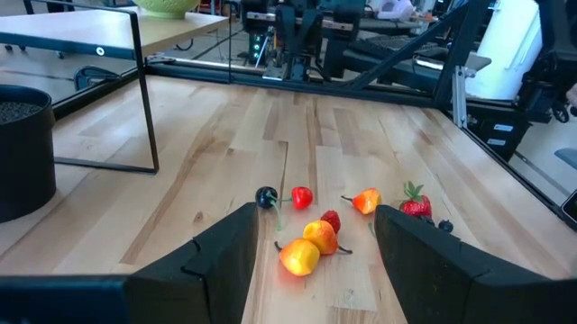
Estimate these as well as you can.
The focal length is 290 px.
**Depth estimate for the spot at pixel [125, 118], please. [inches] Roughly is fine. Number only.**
18

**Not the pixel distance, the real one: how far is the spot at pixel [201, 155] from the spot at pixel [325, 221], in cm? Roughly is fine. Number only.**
20

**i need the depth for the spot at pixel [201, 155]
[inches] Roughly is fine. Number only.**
15

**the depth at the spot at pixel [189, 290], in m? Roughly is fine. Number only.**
0.05

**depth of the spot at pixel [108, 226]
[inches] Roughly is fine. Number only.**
10

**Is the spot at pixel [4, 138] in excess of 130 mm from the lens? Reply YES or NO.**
YES

